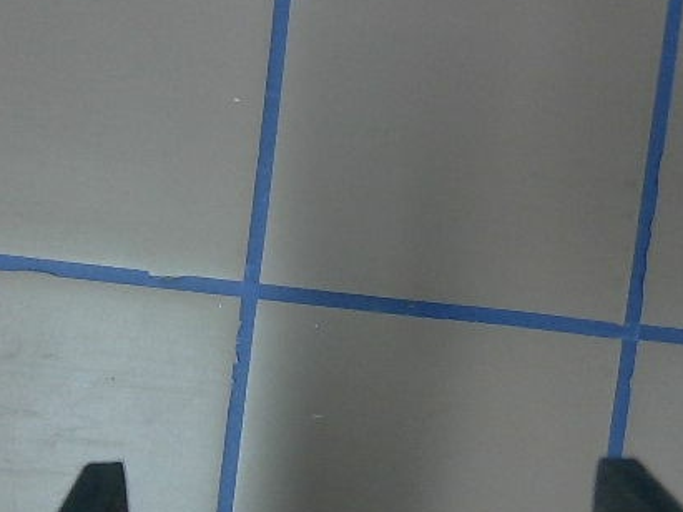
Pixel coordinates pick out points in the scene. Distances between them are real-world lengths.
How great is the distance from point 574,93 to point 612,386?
0.183 metres

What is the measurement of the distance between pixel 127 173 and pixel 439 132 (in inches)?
7.60

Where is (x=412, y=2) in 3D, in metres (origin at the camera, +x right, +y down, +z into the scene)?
(0.043, -0.154, 0.484)

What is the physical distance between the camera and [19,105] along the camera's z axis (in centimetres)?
46.8

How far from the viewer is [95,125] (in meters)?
0.471

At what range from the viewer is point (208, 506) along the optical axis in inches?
18.67

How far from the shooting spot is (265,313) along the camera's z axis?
1.565 ft

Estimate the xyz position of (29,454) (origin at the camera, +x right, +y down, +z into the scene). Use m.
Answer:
(-0.193, 0.123, 0.468)

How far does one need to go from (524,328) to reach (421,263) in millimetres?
76

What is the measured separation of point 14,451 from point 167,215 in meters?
0.175

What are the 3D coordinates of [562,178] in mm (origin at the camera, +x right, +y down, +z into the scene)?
(136, -47, 489)

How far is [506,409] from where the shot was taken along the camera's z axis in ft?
1.594

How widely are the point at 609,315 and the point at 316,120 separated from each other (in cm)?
21.7

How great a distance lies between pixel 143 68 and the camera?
47.3cm

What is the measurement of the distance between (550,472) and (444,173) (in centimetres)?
19.8

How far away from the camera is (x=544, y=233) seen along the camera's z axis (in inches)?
19.21

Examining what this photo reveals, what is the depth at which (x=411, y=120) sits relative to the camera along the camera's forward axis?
1.585 feet

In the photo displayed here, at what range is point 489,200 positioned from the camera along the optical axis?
1.595 feet
